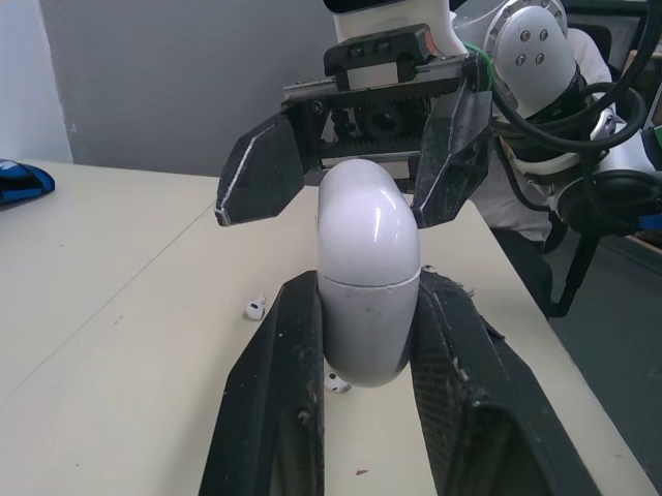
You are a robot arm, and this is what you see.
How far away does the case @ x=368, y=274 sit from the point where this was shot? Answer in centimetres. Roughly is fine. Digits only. 7
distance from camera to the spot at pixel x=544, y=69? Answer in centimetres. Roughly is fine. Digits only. 23
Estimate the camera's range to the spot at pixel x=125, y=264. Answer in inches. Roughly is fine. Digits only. 16
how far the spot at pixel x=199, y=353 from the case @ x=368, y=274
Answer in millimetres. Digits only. 253
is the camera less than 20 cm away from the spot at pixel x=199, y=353 Nope
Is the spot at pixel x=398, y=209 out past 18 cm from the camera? Nope
